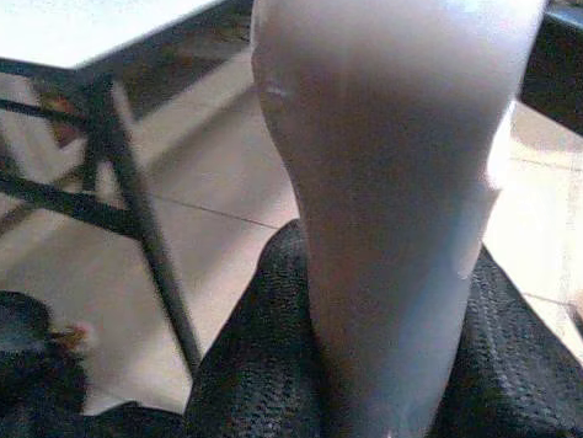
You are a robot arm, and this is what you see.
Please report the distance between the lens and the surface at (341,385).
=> Depth: 63 millimeters.
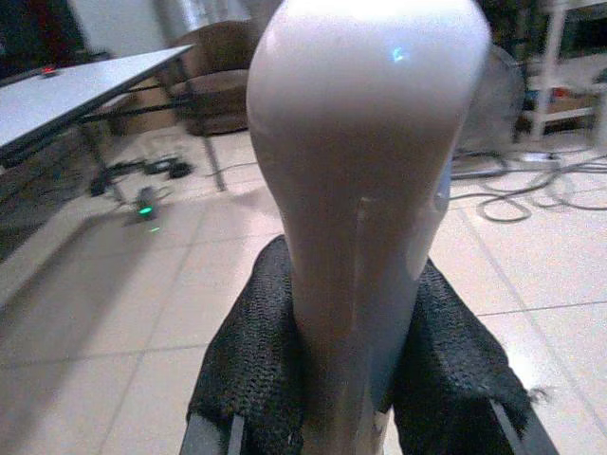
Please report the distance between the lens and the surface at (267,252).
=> Depth: 75 millimeters.
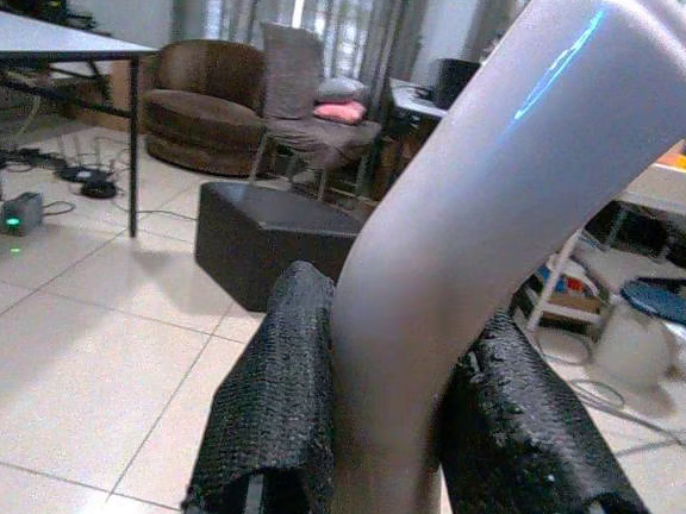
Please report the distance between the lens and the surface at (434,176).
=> Depth: 66 millimeters.
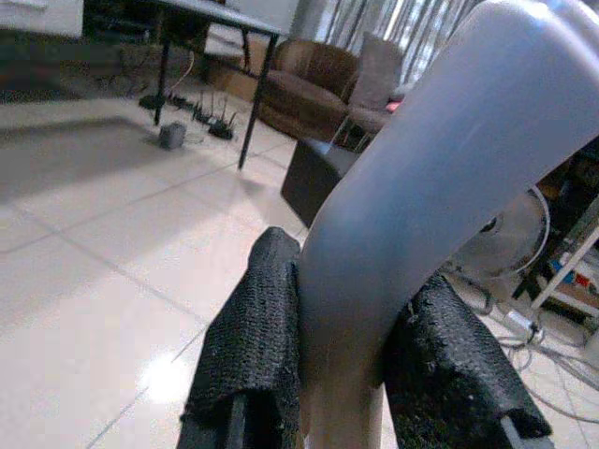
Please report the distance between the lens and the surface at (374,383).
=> Depth: 76 millimeters.
